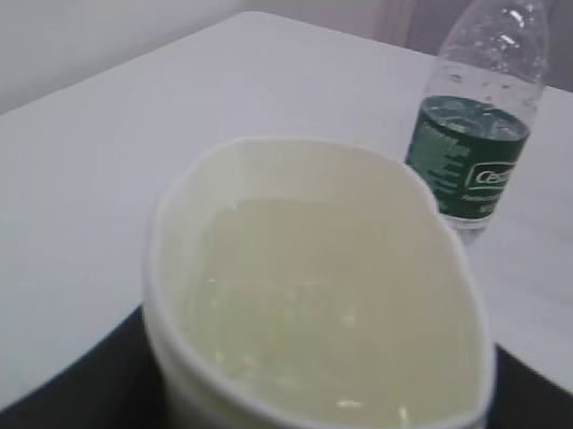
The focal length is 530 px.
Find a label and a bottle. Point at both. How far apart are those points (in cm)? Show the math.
Label: pixel (464, 168), depth: about 29.1 cm
Bottle: pixel (476, 112), depth: about 28.3 cm
Offset in the image plane: about 3.0 cm
Depth offset = 29.1 - 28.3 = 0.8 cm
Straight-line distance = sqrt(offset in the image plane^2 + depth offset^2) = sqrt(3.0^2 + 0.8^2) = 3.1 cm
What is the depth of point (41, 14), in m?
0.40
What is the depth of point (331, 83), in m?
0.52
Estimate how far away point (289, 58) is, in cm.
55.5
